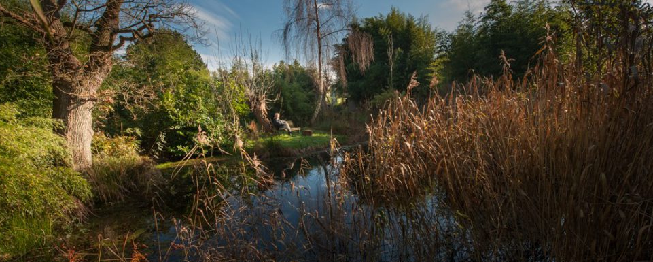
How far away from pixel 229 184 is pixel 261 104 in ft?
22.6

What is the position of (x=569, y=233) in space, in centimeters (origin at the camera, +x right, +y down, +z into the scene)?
(144, 60, 182)

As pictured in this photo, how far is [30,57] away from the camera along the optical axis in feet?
17.9

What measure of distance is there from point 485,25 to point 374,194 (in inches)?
527

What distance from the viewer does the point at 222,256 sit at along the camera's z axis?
7.99 feet

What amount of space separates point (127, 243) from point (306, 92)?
15.5 metres

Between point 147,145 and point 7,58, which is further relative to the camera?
point 147,145

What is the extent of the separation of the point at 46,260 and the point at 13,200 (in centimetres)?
68

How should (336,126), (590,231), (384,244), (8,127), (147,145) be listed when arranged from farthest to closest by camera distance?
(336,126), (147,145), (8,127), (384,244), (590,231)

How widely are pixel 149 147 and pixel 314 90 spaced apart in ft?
38.8

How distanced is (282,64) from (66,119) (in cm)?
2042

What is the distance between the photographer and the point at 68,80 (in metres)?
5.32

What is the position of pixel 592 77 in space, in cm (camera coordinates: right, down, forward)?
(164, -33, 189)

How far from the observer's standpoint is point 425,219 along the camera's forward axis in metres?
2.62

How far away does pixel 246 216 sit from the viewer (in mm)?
3062

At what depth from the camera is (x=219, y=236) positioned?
3.04 meters

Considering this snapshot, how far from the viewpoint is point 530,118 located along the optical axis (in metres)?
2.25

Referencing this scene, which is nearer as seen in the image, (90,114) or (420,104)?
(90,114)

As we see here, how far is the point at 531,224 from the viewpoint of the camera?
7.22 feet

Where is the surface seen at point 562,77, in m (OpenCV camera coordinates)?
(1.57, -0.36, 2.04)

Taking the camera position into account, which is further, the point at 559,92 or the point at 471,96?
the point at 471,96

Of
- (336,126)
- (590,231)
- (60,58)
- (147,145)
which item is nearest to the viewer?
(590,231)

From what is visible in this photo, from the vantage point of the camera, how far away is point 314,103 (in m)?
16.9
